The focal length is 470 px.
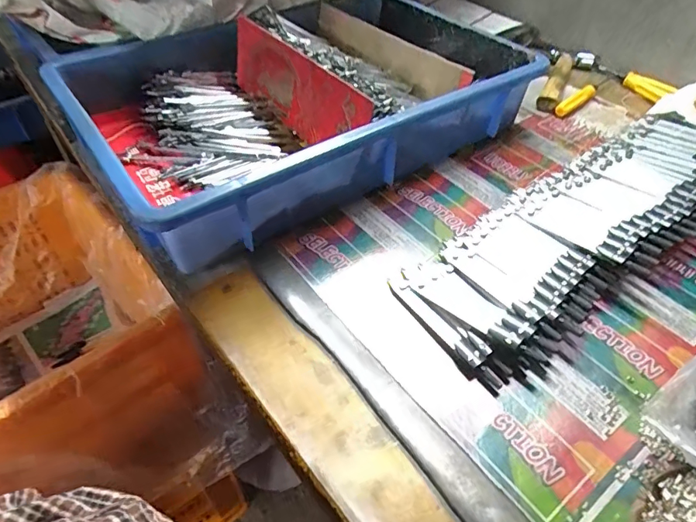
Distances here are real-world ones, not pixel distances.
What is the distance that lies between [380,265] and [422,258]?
3.7 centimetres

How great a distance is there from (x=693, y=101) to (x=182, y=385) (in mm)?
688

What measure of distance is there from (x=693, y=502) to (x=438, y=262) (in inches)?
8.51

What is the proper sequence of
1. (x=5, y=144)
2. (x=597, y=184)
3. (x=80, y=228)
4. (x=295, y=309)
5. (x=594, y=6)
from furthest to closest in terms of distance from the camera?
(x=5, y=144), (x=80, y=228), (x=594, y=6), (x=597, y=184), (x=295, y=309)

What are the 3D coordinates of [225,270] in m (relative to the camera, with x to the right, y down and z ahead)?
(-0.099, 0.008, 0.382)

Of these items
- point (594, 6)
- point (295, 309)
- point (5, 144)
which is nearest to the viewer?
point (295, 309)

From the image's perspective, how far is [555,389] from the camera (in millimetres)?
311

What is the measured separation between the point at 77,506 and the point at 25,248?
55.2 cm

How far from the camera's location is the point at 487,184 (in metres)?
0.464

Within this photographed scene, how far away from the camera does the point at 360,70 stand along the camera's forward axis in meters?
0.454

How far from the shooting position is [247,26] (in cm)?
48.3

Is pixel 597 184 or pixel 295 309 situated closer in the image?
pixel 295 309

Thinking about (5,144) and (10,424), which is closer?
(10,424)

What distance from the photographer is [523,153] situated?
49.8 cm

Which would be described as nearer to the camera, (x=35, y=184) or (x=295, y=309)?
(x=295, y=309)

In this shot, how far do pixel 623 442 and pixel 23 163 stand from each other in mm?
933

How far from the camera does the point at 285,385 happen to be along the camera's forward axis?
1.028 feet

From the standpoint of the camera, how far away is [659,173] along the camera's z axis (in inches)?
17.12

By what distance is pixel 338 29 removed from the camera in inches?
21.37

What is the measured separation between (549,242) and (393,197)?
0.145 meters

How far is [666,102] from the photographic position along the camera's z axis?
1.752 feet

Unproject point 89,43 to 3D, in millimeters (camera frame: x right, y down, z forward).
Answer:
(-268, -225, 493)

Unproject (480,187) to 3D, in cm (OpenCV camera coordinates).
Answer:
(13.0, -7.2, 45.9)
